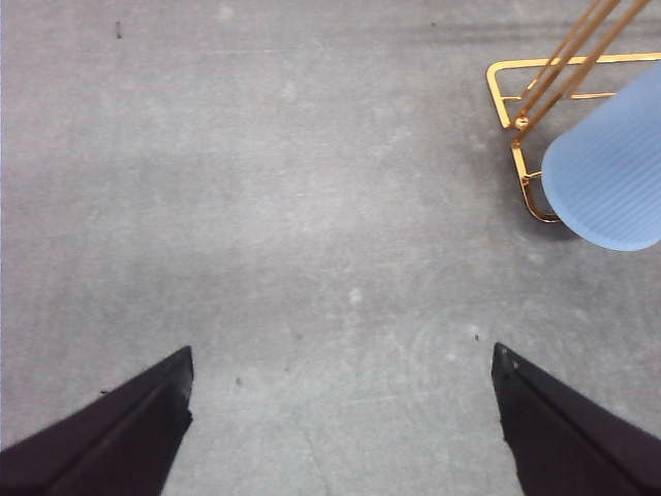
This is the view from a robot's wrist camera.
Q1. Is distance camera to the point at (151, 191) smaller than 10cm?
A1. No.

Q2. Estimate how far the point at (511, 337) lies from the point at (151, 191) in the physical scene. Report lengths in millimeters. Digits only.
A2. 252

